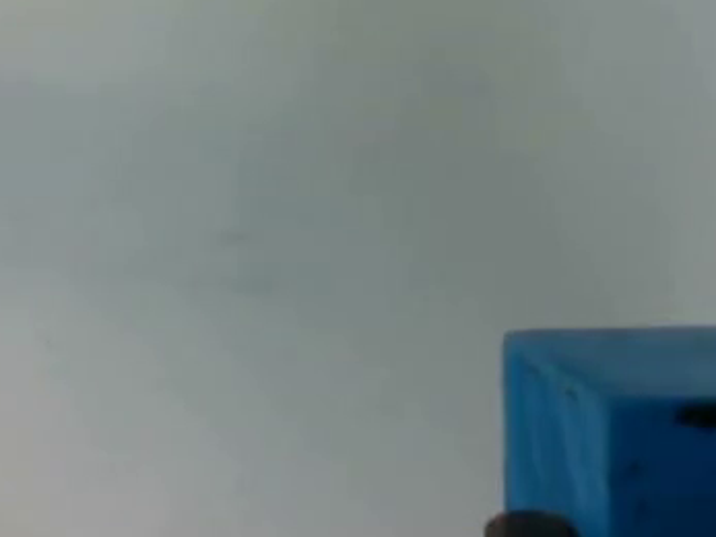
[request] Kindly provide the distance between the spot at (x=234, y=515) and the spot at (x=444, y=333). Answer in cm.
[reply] 7.5 cm
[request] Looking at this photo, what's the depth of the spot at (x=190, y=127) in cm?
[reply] 35.5 cm
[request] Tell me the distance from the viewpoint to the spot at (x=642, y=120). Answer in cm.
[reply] 36.0 cm
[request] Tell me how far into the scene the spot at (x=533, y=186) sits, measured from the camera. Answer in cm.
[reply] 35.5 cm
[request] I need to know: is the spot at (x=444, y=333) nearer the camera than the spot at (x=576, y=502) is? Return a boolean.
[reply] false
